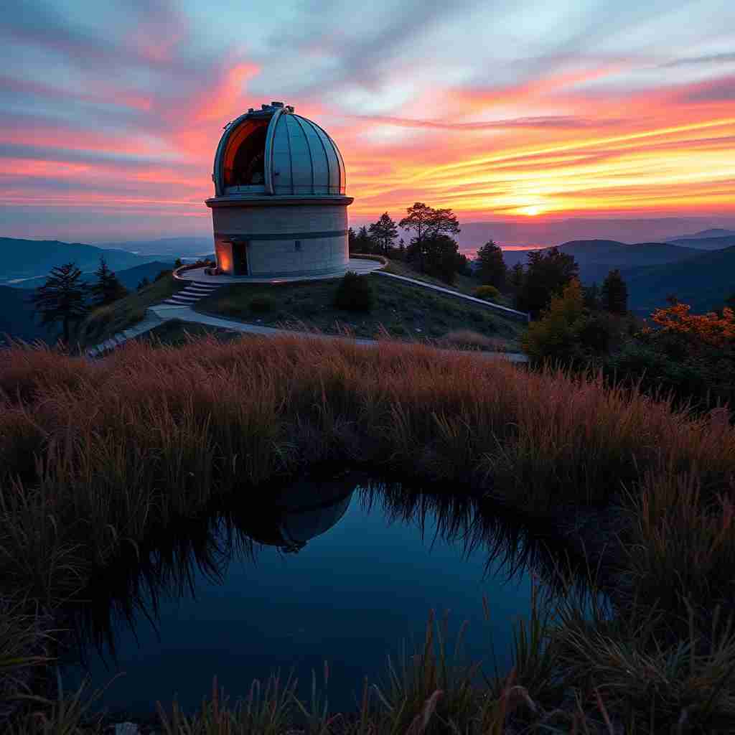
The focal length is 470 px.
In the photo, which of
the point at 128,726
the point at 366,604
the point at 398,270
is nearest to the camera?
the point at 128,726

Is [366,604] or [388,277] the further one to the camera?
[388,277]

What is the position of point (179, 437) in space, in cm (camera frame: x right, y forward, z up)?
(-172, 430, -64)

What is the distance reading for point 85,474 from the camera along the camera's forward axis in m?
3.62

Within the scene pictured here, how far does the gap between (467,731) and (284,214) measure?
26990 millimetres

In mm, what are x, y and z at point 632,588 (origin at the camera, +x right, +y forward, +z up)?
(1703, 3029, -1418)

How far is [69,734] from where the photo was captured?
1.96 m

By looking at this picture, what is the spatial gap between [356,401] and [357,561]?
96.6 inches

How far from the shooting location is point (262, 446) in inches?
196

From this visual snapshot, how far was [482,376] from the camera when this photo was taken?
19.4 feet

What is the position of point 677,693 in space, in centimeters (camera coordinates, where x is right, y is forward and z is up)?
(128, 194, -134)

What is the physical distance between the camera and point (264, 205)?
85.9ft

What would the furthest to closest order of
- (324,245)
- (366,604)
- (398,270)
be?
1. (398,270)
2. (324,245)
3. (366,604)

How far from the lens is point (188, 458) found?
170 inches

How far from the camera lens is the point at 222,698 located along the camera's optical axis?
2.21m

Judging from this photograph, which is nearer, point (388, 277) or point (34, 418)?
point (34, 418)

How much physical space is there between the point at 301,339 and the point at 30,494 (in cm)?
505

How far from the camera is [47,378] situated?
20.1ft

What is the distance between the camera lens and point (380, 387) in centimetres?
601

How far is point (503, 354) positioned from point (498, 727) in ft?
22.5

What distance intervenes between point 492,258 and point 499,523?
5319 cm

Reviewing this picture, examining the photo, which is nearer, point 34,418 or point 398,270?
point 34,418

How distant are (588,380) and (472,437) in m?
5.79
